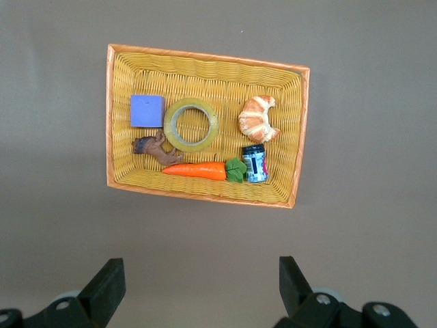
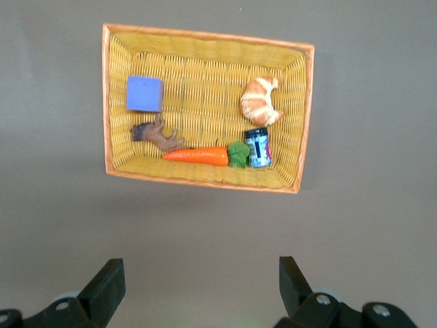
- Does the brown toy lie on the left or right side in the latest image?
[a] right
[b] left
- b
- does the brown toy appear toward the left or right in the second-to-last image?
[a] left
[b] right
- a
